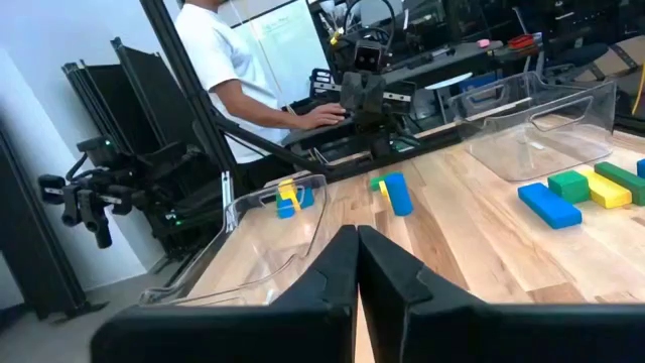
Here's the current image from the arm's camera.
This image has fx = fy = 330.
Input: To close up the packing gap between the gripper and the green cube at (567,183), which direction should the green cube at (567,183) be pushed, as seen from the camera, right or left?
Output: left
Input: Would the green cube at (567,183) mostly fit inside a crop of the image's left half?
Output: no
